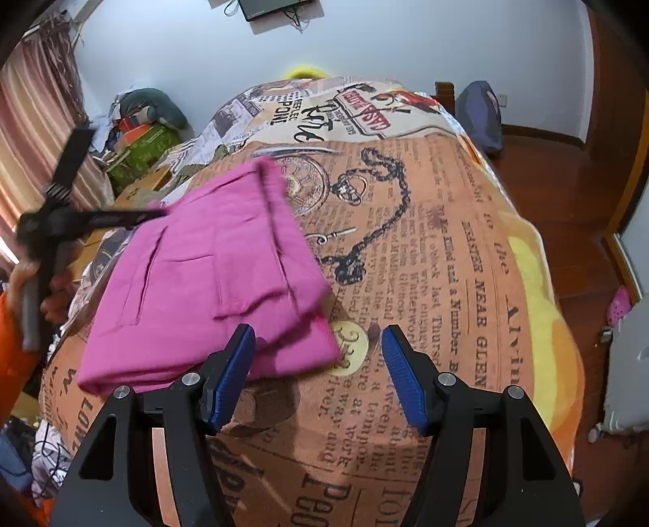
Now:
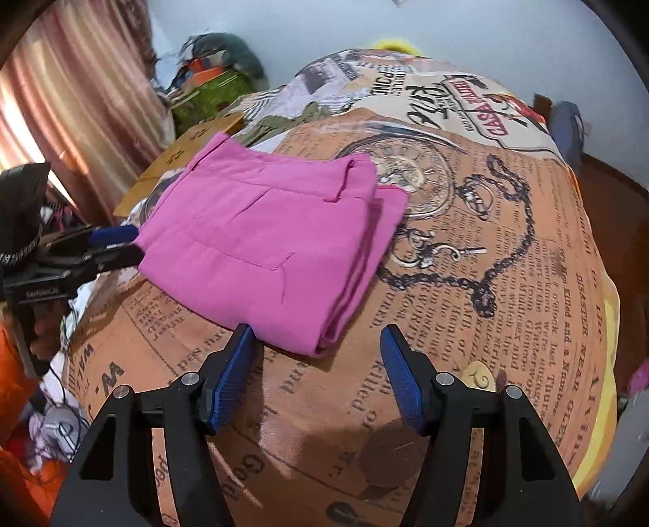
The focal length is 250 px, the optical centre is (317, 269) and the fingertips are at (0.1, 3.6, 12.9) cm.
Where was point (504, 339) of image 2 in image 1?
[375, 296]
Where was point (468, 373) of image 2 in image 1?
[331, 331]
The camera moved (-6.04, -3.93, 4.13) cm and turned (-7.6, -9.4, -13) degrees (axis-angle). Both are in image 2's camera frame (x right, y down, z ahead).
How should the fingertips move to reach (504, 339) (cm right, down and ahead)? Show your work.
Match in image 1: (375, 296)
Lens distortion: too large to triangulate
Estimated depth ~ 13.1 cm
Right of the camera ~ 12.8 cm
Down from the camera ~ 4.9 cm
Offset = (right, down, depth) - fingertips = (12.8, 4.9, 13.1) - (0.1, 3.6, 12.9) = (12.7, 1.3, 0.2) cm
Between the fingers? no
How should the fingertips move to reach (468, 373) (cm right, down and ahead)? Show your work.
Match in image 1: (331, 331)
Lens distortion: too large to triangulate
Estimated depth ~ 12.2 cm
Right of the camera ~ 9.2 cm
Down from the camera ~ 6.4 cm
Offset = (right, down, depth) - fingertips = (9.2, 6.4, 12.2) - (0.1, 3.6, 12.9) = (9.1, 2.8, -0.7) cm
Between the fingers? no
